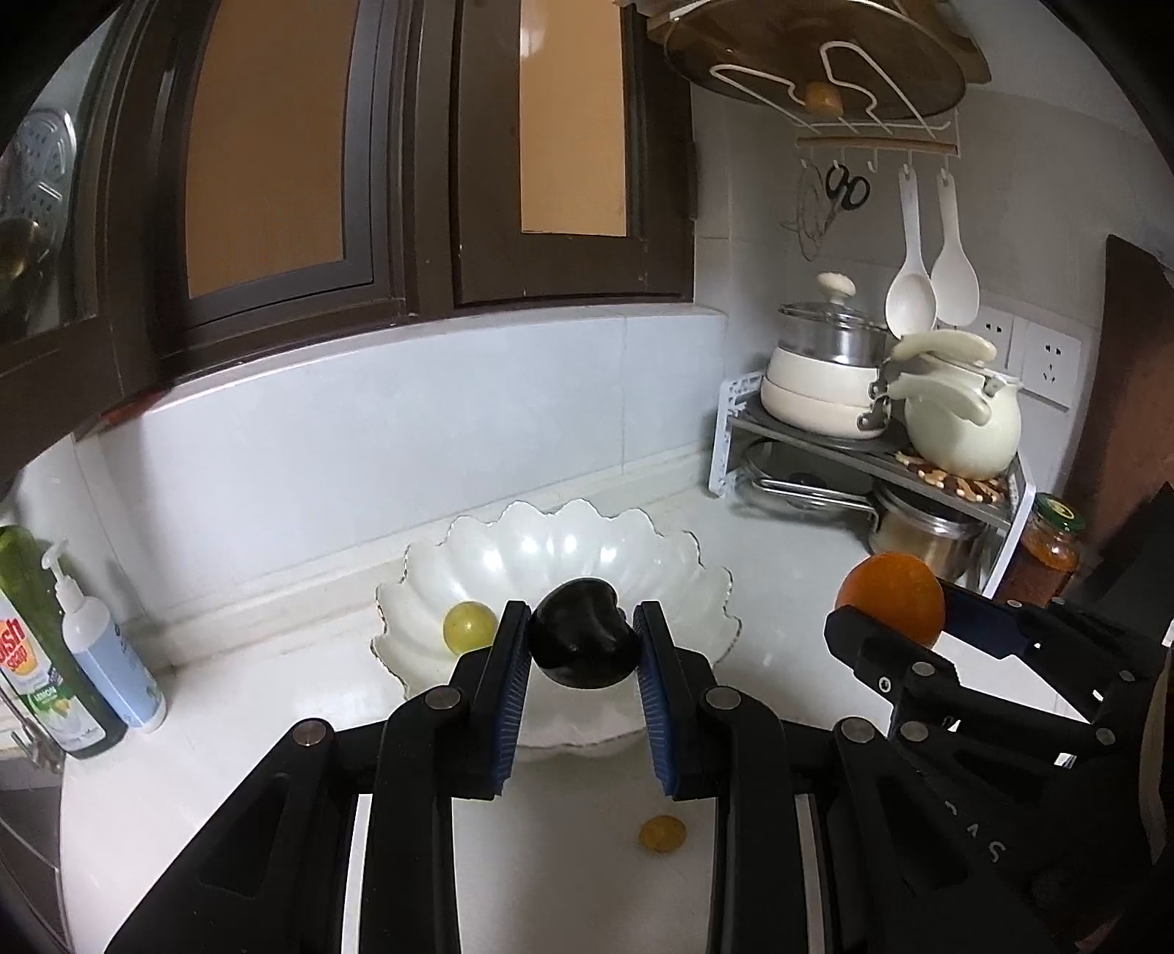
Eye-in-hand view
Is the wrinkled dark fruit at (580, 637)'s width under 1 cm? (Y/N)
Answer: N
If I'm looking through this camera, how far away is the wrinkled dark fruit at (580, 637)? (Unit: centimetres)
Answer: 10.3
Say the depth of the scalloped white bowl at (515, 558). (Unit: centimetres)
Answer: 44.1
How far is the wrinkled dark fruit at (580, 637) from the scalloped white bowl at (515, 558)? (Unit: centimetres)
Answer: 34.5
